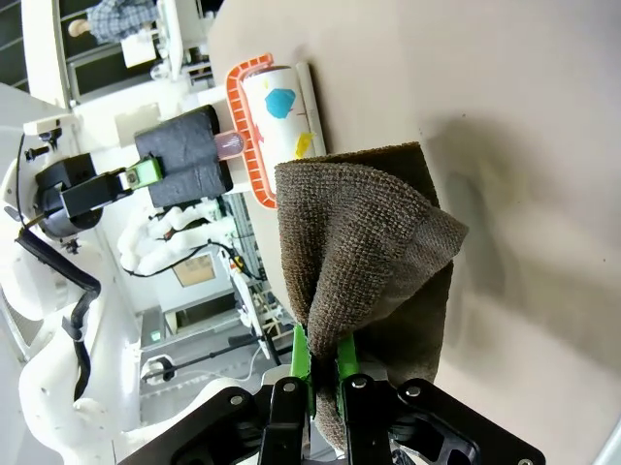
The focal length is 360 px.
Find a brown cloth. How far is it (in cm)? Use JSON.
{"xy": [367, 234], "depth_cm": 11.7}
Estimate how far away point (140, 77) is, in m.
4.626
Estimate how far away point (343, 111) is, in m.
0.265
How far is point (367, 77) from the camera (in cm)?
22.0
